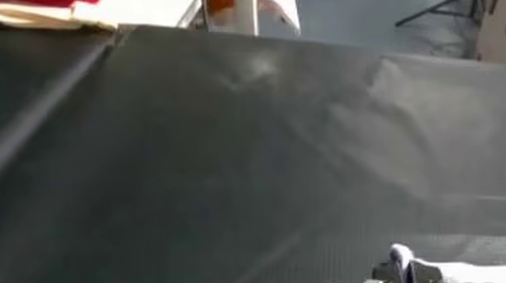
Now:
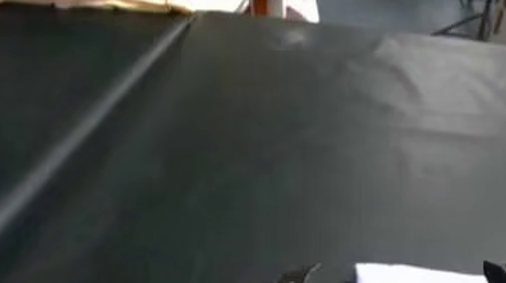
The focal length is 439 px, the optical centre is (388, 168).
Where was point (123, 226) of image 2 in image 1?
out of view
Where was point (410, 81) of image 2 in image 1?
[423, 136]
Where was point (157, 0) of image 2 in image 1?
[59, 14]
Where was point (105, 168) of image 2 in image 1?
out of view
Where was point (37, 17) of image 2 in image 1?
out of view
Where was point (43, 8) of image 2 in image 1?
out of view
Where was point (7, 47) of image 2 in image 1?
out of view
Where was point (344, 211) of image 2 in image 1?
out of view
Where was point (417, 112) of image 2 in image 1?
[438, 193]
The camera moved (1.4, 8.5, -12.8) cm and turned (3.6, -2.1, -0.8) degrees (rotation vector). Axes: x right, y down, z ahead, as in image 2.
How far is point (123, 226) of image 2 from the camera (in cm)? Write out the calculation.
In image 1: out of view, so can't triangulate
Estimated depth ≈ 26.3 cm
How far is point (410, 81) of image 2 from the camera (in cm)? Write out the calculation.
In image 1: (423, 136)
Lens distortion: small
With the camera's turn undone = (423, 136) rotated by (-3.6, 2.1, 0.8) degrees = (439, 164)
Shift in y = 164 - 81 = 83 px
Pixels from centre = 164 - 168 = -4 px
Depth = (focal length × move down - pixels from centre × move ahead) / shift = (439 × 8.5 - (-4) × (-12.8)) / 83 = (3731.5 - 51.2) / 83 = 3680.3 / 83 = 44.3 cm
